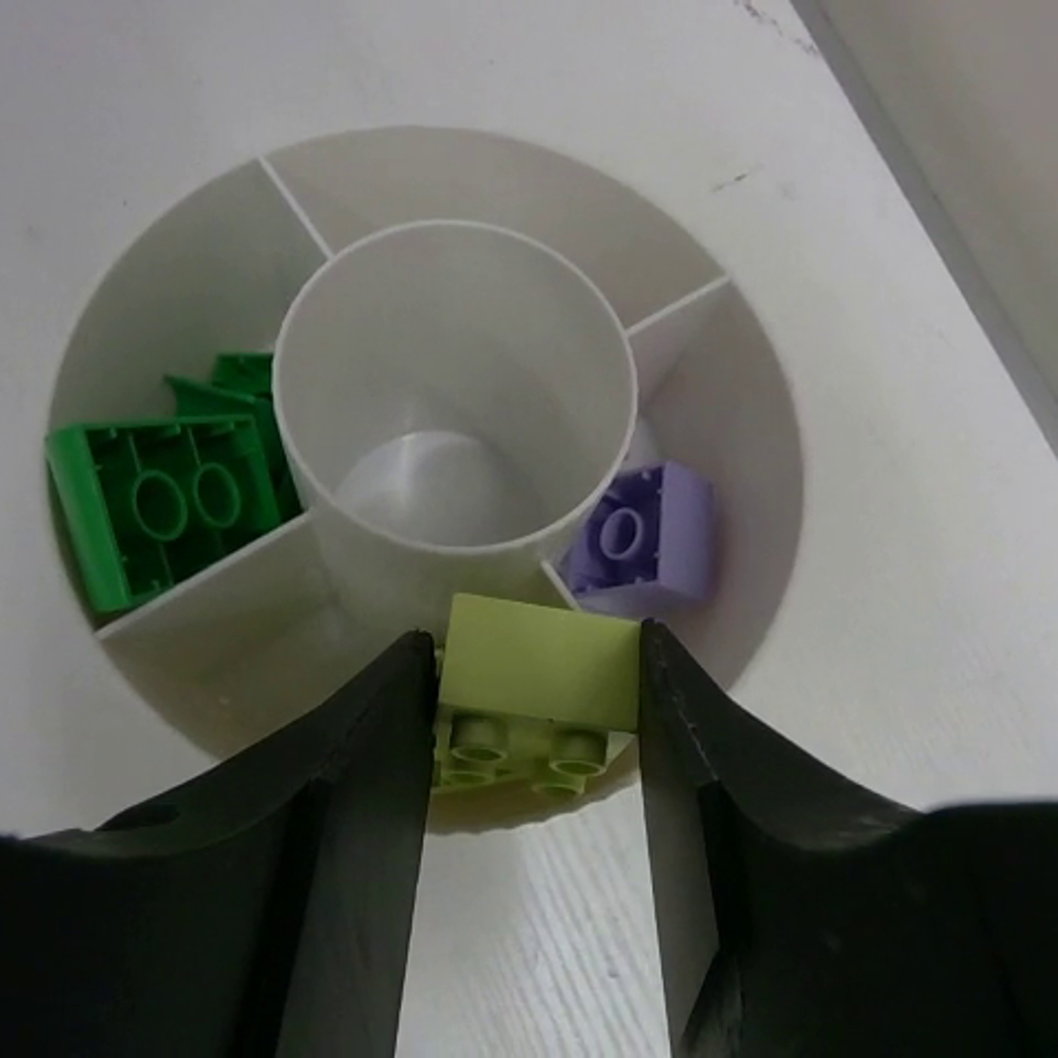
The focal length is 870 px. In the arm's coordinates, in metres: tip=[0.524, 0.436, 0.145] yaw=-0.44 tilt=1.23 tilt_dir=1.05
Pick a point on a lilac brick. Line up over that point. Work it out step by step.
Lilac brick: pixel (642, 536)
Spot straight below the gripper: (538, 647)
Offset right in the image ~ 0.034 m
Offset up in the image ~ 0.039 m
Image right, in the arm's axes = (cos(yaw), sin(yaw)) = (cos(-0.44), sin(-0.44)) = (0.905, -0.426)
Image up, in the arm's axes = (-sin(yaw), cos(yaw)) = (0.426, 0.905)
Move = offset right * image right + offset up * image up = 0.034 * (0.905, -0.426) + 0.039 * (0.426, 0.905) = (0.047, 0.021) m
New position = tip + move = (0.524, 0.436) + (0.047, 0.021) = (0.571, 0.457) m
Length of the move = sqrt(0.047**2 + 0.021**2) = 0.051 m
Lined up already (within 0.02 m)? 0.051 >= 0.02, so no
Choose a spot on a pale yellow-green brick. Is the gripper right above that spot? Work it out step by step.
Pale yellow-green brick: pixel (536, 655)
Spot straight below the gripper: (538, 647)
Offset right in the image ~ -0.003 m
Offset up in the image ~ -0.004 m
Image right, in the arm's axes = (cos(yaw), sin(yaw)) = (cos(-0.44), sin(-0.44)) = (0.905, -0.426)
Image up, in the arm's axes = (-sin(yaw), cos(yaw)) = (0.426, 0.905)
Move = offset right * image right + offset up * image up = -0.003 * (0.905, -0.426) + (-0.004) * (0.426, 0.905) = (-0.004, -0.002) m
New position = tip + move = (0.524, 0.436) + (-0.004, -0.002) = (0.520, 0.434) m
Length of the move = sqrt((-0.004)**2 + (-0.002)**2) = 0.004 m
Lined up (within 0.02 m)? 0.004 < 0.02, so yes
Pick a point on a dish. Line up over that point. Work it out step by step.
Dish: pixel (754, 386)
Spot straight below the gripper: (538, 647)
Offset right in the image ~ 0.052 m
Offset up in the image ~ 0.065 m
Image right, in the arm's axes = (cos(yaw), sin(yaw)) = (cos(-0.44), sin(-0.44)) = (0.905, -0.426)
Image up, in the arm's axes = (-sin(yaw), cos(yaw)) = (0.426, 0.905)
Move = offset right * image right + offset up * image up = 0.052 * (0.905, -0.426) + 0.065 * (0.426, 0.905) = (0.075, 0.037) m
New position = tip + move = (0.524, 0.436) + (0.075, 0.037) = (0.599, 0.473) m
Length of the move = sqrt(0.075**2 + 0.037**2) = 0.084 m
Lined up already (within 0.02 m)? 0.084 >= 0.02, so no
